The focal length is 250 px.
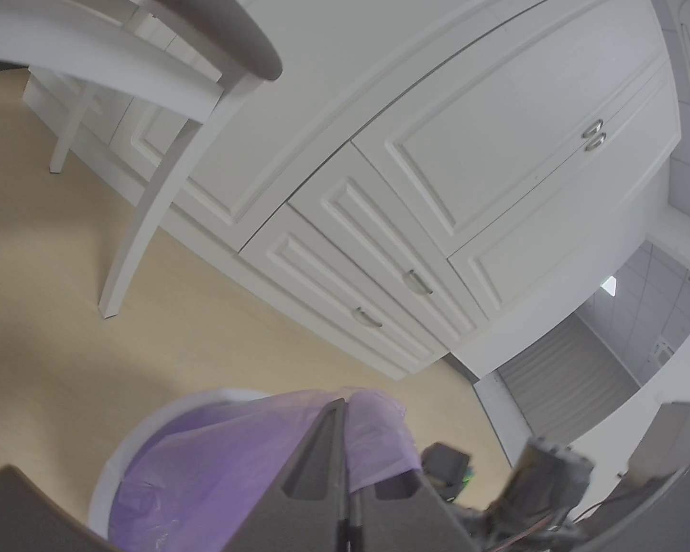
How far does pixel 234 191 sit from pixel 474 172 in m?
0.545

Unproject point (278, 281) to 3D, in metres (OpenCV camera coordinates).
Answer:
(-0.173, 0.015, 0.629)

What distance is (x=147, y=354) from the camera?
33.1 centimetres

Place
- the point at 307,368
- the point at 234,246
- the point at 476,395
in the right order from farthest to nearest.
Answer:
the point at 476,395
the point at 307,368
the point at 234,246

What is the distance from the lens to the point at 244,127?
0.417 meters

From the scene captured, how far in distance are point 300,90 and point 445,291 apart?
0.626 m

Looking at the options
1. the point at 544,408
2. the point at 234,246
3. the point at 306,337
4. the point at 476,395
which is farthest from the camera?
the point at 544,408

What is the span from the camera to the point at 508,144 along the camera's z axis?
48.0 centimetres

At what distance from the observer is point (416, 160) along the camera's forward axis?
49.0 centimetres

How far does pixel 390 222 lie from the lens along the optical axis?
1.836ft

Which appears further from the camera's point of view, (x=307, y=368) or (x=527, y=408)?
(x=527, y=408)

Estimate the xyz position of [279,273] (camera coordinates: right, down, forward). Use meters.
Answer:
(-0.164, -0.006, 0.615)

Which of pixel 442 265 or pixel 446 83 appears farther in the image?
pixel 442 265

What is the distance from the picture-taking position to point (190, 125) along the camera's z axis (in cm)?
19.4

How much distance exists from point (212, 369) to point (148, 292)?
0.628 feet

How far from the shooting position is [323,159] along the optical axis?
0.471 metres

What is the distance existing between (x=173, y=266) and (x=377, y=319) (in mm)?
565

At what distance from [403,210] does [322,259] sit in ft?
0.738

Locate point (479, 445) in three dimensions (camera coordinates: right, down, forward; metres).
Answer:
(0.845, 1.066, 1.243)

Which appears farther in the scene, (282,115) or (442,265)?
(442,265)

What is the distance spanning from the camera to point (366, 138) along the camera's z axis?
1.494 ft

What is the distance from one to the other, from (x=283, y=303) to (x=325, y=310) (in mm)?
121

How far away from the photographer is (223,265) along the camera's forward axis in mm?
593
